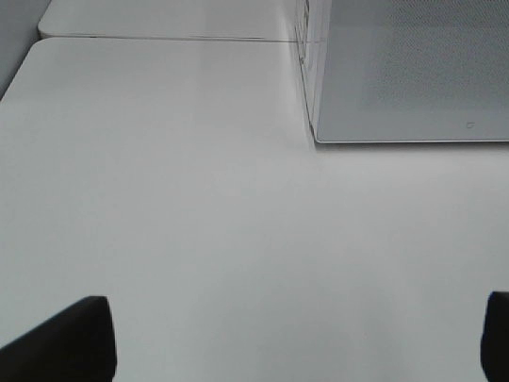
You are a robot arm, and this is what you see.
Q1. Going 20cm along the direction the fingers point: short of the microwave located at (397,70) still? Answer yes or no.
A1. Yes.

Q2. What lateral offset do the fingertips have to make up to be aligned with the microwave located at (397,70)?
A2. 10cm to the right.

